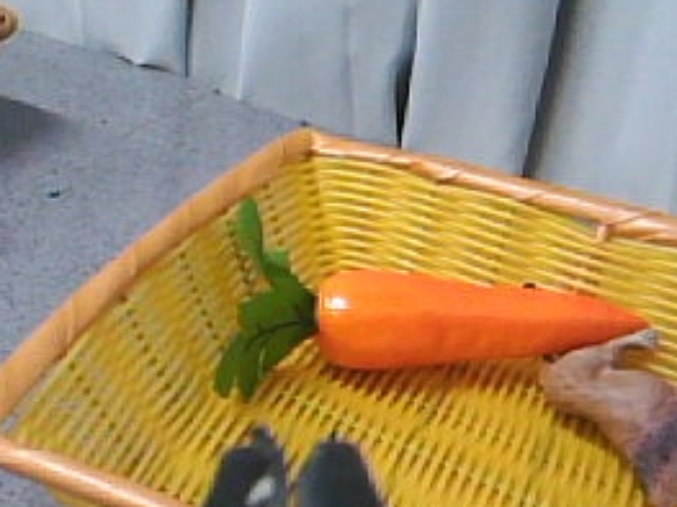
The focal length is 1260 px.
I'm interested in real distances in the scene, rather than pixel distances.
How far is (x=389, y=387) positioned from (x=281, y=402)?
49 mm

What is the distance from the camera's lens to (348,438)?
0.49 meters

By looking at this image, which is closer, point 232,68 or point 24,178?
point 24,178

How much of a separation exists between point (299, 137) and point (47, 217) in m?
0.14

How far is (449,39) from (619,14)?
0.09 metres

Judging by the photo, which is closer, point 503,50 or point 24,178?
point 24,178

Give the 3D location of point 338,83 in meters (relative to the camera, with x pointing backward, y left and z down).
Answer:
(-0.757, 0.000, -0.103)

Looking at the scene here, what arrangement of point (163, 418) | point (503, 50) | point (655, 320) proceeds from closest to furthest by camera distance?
point (163, 418)
point (655, 320)
point (503, 50)

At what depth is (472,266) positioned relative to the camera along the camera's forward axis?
1.866ft

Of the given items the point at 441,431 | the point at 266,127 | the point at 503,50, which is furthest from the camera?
the point at 266,127

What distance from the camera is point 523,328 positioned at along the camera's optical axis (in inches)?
20.33

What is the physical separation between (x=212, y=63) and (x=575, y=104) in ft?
0.80

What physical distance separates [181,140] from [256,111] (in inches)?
2.85

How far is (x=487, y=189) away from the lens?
568 mm

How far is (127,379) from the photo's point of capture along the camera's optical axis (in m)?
0.45

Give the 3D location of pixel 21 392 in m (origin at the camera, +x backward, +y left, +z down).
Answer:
(-0.394, 0.099, 0.043)

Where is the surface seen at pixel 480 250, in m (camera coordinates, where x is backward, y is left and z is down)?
(-0.568, -0.063, -0.001)

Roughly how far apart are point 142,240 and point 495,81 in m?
0.31

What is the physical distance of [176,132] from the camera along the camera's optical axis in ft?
2.44

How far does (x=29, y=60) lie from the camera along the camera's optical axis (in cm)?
82.1

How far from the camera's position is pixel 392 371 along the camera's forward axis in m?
0.53

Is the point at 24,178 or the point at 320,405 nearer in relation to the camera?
the point at 320,405

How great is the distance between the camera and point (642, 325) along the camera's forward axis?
530 millimetres
